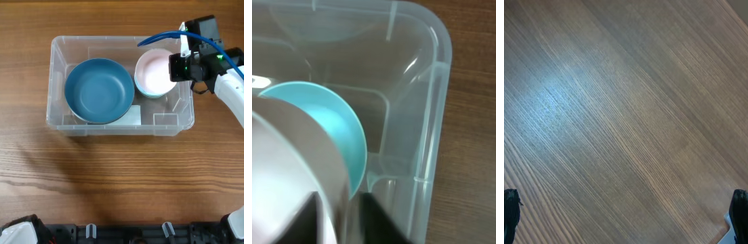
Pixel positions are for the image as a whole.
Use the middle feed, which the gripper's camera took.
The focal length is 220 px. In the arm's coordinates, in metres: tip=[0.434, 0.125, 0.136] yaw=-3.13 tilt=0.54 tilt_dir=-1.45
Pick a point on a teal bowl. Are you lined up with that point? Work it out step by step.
Teal bowl: pixel (328, 116)
Going straight down, the gripper lands at: (356, 167)
Offset right in the picture ≈ -0.021 m
Offset up in the picture ≈ 0.047 m
Picture right, in the arm's axes = (cos(yaw), sin(yaw)) = (cos(-3.13), sin(-3.13)) = (-1.000, -0.012)
Picture up, in the arm's axes = (-sin(yaw), cos(yaw)) = (0.012, -1.000)
Move = offset right * picture right + offset up * picture up = -0.021 * (-1.000, -0.012) + 0.047 * (0.012, -1.000) = (0.022, -0.047) m
New position = tip + move = (0.434, 0.125) + (0.022, -0.047) = (0.456, 0.078) m
Length of the move = sqrt(0.022^2 + (-0.047)^2) = 0.052 m
Lined up (within 0.02 m)? 0.052 >= 0.02, so no
